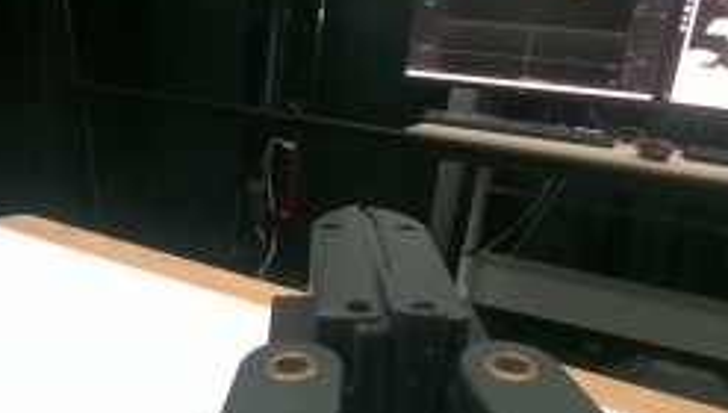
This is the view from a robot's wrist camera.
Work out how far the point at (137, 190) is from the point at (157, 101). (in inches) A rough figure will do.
about 19 in
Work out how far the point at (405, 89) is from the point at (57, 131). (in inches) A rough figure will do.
about 44 in
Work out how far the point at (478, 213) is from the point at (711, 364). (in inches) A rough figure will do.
about 37 in
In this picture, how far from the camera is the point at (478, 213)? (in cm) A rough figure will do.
about 181 cm
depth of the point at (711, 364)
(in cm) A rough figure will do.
about 208 cm
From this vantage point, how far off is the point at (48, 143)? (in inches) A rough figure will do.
about 60 in
